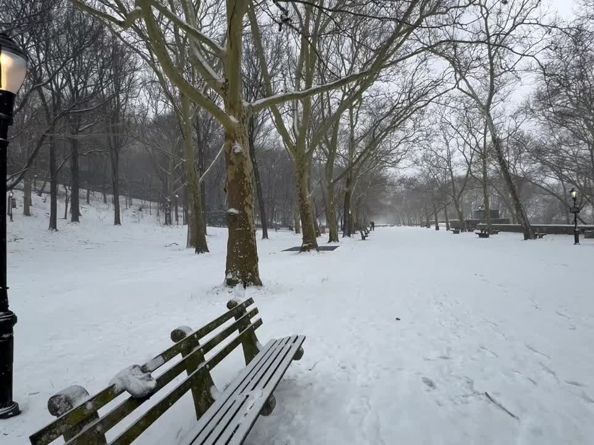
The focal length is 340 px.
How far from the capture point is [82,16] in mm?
12455

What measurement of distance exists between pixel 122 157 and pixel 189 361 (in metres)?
51.0

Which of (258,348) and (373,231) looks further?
(373,231)

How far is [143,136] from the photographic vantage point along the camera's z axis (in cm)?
2058

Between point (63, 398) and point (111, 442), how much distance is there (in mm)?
279

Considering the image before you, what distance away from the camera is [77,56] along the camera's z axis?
1331cm

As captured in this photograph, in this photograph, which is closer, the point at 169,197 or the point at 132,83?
the point at 132,83

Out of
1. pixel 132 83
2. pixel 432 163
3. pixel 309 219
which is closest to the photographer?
pixel 309 219

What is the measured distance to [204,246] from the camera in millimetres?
15237

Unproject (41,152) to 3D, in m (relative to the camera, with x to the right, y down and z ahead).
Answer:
(-20.13, -5.51, 27.29)

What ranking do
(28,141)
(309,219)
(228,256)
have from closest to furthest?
(228,256), (309,219), (28,141)

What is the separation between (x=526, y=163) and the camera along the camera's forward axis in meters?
29.0

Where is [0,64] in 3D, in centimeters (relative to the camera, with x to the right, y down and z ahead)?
(-244, -131, 286)

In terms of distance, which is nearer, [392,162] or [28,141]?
[28,141]

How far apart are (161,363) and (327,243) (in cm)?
1740

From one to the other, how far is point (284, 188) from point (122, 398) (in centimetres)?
4204

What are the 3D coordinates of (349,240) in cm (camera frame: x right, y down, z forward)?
(347, 119, 2250)

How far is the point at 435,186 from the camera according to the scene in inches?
1735

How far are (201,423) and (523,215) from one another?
23061 mm

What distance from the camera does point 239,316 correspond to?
322 cm

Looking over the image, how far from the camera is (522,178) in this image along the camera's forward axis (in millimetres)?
27114

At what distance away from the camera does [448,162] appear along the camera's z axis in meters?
35.1

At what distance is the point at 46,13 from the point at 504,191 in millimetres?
44429
